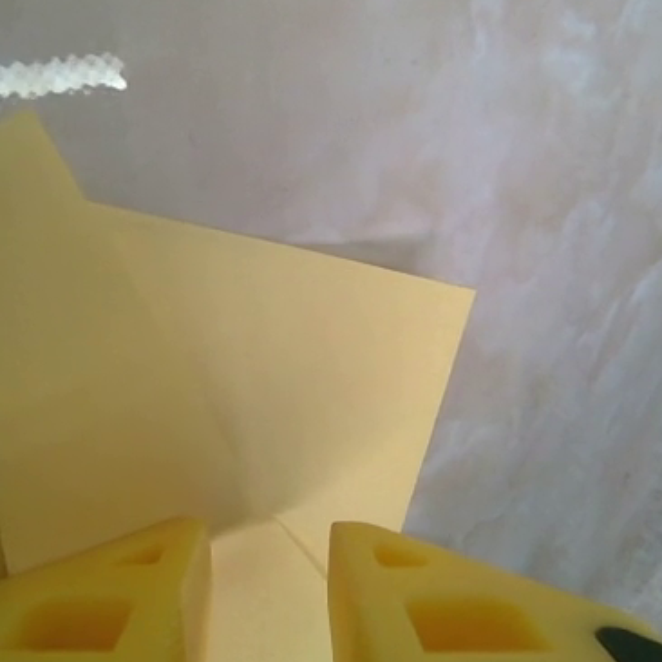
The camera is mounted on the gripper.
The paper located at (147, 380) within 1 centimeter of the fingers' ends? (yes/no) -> no
